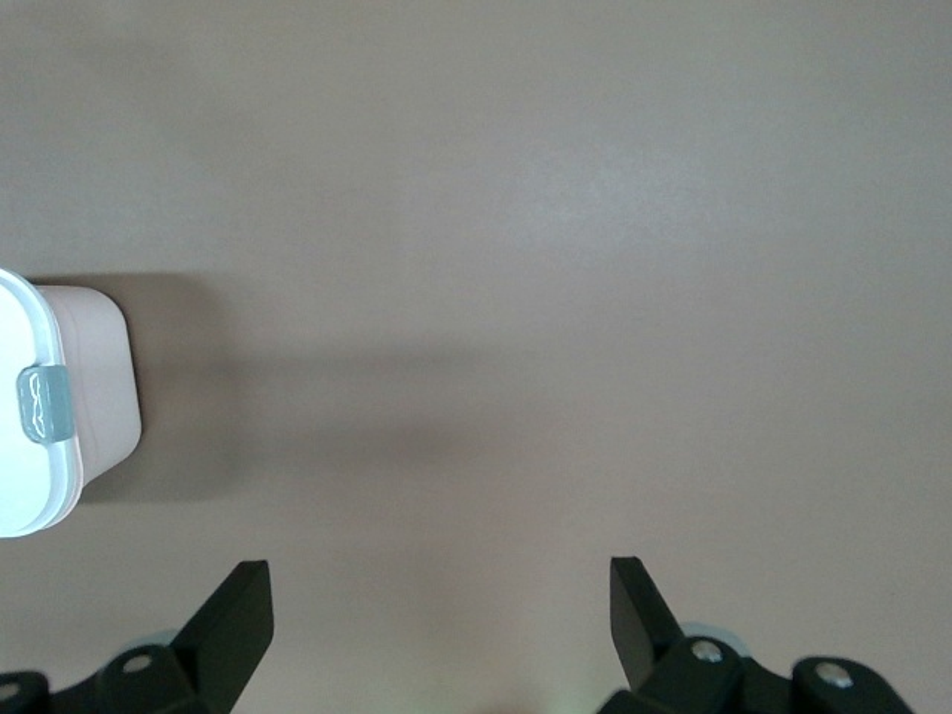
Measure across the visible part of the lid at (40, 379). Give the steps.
True size ≈ 20.8 cm
Edges: (40, 295), (40, 528)
Size in pixels = 528 - 295 = 233 px
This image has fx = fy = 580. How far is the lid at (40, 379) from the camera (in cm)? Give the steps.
Depth = focal length * true size / size in pixels = 580 * 20.8 / 233 = 51.8 cm
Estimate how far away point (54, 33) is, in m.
0.585
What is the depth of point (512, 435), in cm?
62.5
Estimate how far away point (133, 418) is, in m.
0.619
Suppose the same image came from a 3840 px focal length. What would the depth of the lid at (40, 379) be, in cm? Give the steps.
Depth = focal length * true size / size in pixels = 3840 * 20.8 / 233 = 342.8 cm
